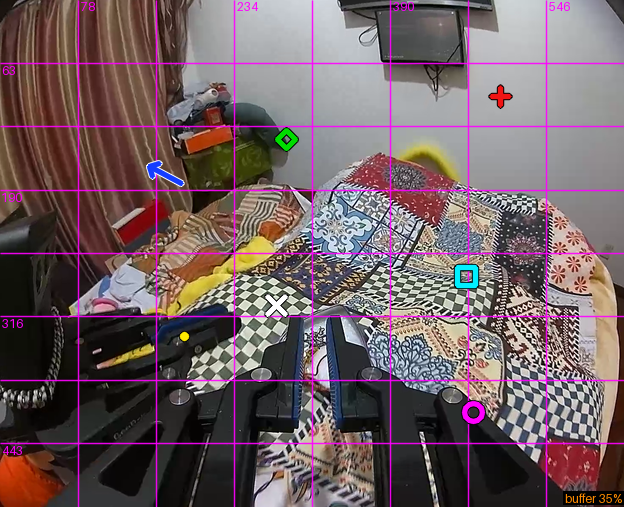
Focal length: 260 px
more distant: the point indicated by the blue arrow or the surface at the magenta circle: The point indicated by the blue arrow
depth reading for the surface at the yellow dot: 0.139 meters
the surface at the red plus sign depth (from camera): 0.781 meters
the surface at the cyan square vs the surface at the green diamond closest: The surface at the cyan square
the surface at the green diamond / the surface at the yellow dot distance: 1.670 meters
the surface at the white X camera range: 0.331 meters
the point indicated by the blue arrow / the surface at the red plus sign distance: 2.055 meters
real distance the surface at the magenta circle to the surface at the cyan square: 0.392 meters
